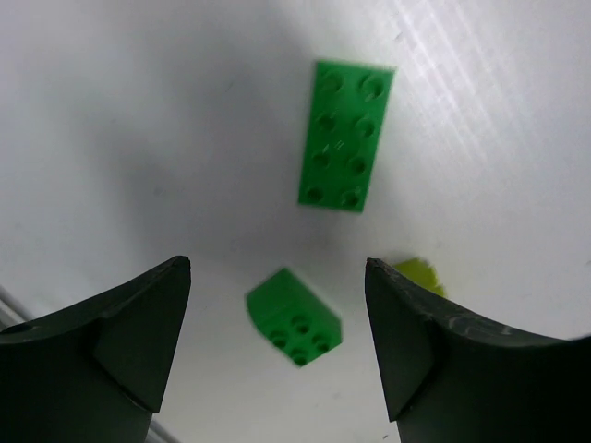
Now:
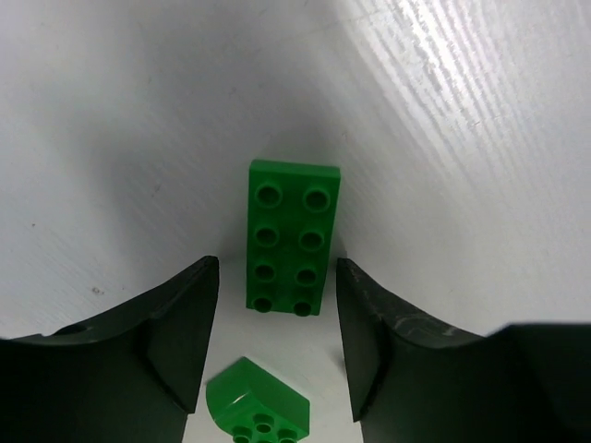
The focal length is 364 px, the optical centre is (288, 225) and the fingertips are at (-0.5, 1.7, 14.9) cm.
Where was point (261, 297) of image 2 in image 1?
[314, 187]
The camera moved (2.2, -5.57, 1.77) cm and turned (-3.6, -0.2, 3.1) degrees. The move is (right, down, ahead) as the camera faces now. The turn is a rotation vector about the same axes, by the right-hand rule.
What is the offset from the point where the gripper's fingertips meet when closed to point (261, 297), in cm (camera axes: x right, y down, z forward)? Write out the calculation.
In image 1: (314, 187)
Lens distortion: small
With the camera's turn undone = (314, 187) rotated by (3.6, 0.2, -3.1) degrees = (313, 162)
Parallax in y = 162 - 297 = -135 px
Pixels from centre = 162 - 225 = -63 px
Depth = (focal length * move down - pixels from centre * move ahead) / parallax = (364 * (-5.57) - (-63) * 1.77) / (-135) = (-2027.48 - (-111.51)) / (-135) = -1915.97 / (-135) = 14.2 cm
Right of the camera = (x - centre x) * depth / focal length = (261 - 288) * 14.2 / 364 = -1.1 cm
Down from the camera = (y - centre y) * depth / focal length = (297 - 225) * 14.2 / 364 = 2.8 cm
From the fingertips = (right, down, depth) - fingertips = (-1.1, 2.8, 14.2) - (-0.5, 1.7, 14.9) = (-0.6, 1.1, -0.7) cm
Is that point where the fingertips would close? yes
